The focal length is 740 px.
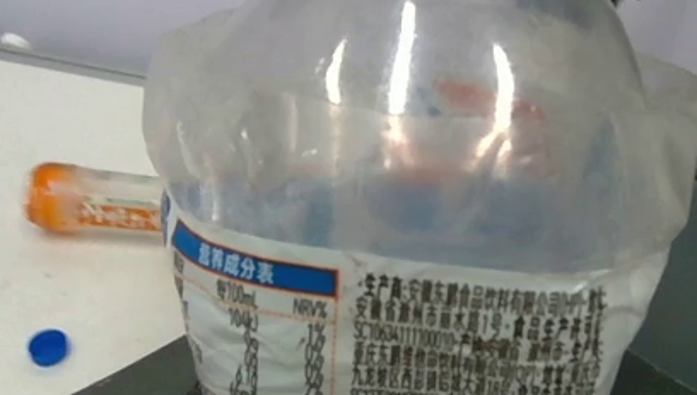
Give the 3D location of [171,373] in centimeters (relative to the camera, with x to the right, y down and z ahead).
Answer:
(-2.1, 2.1, 9.3)

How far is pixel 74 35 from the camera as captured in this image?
102.1 centimetres

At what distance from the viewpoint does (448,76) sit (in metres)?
0.063

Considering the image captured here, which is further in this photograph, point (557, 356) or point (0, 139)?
point (0, 139)

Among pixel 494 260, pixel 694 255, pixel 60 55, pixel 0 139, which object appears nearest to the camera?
pixel 494 260

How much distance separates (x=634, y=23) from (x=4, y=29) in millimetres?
820

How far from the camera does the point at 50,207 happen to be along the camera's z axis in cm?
72.5

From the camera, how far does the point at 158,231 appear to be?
2.440 feet

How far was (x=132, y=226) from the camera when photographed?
737 mm

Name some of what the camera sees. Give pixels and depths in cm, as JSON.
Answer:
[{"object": "blue cap", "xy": [46, 347], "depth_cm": 65.8}, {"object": "orange bottle", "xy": [89, 199], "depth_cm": 72.7}]

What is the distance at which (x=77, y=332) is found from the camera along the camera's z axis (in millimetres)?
677

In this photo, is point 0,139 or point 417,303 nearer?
point 417,303

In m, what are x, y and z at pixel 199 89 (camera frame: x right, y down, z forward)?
(-0.014, -0.010, 0.071)

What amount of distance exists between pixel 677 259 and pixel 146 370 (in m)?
0.793

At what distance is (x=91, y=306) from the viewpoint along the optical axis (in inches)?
27.54

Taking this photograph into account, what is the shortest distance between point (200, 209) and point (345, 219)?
0.013m

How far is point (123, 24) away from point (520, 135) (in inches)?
39.54

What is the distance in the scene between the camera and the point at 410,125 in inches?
2.44
